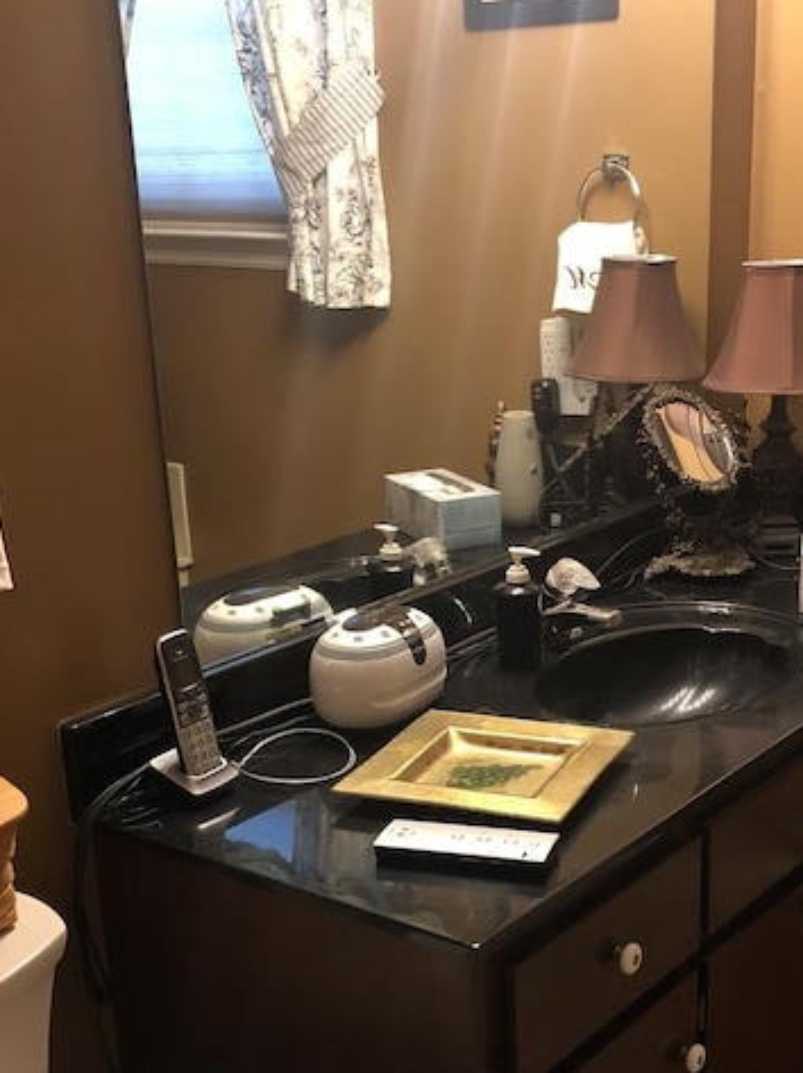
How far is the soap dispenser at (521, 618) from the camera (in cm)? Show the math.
Edges: (518, 547), (518, 673)
Actual size ≈ 16.0 cm
Size in pixels = 673 - 547 = 126 px
Focal length ≈ 1510 px
Distance = focal length · actual size / size in pixels = 1510 · 16.0 / 126 = 191.7 cm
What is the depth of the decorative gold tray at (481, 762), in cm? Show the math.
Edges: (335, 794), (629, 732)
Actual size ≈ 32.0 cm
Size in pixels = √((629 - 335)² + (794 - 732)²) = 300 px
Distance = focal length · actual size / size in pixels = 1510 · 32.0 / 300 = 161.1 cm
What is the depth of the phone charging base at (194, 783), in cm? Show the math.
Edges: (148, 764), (237, 778)
Actual size ≈ 9.5 cm
Size in pixels = √((237 - 148)² + (778 - 764)²) = 90 px
Distance = focal length · actual size / size in pixels = 1510 · 9.5 / 90 = 159.4 cm
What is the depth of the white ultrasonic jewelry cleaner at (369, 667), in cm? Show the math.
Edges: (308, 666), (447, 666)
Actual size ≈ 15.9 cm
Size in pixels = 447 - 308 = 139 px
Distance = focal length · actual size / size in pixels = 1510 · 15.9 / 139 = 172.7 cm
